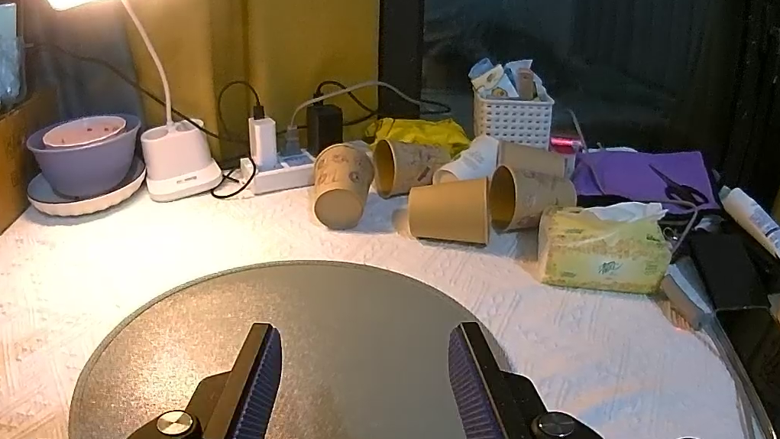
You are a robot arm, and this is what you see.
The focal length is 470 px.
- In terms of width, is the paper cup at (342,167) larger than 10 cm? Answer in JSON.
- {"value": false}
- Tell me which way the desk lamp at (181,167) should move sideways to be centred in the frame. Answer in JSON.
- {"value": "right"}
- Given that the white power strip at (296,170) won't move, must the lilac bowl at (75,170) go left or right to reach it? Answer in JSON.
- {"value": "right"}
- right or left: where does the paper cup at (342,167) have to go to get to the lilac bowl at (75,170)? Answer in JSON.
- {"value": "left"}
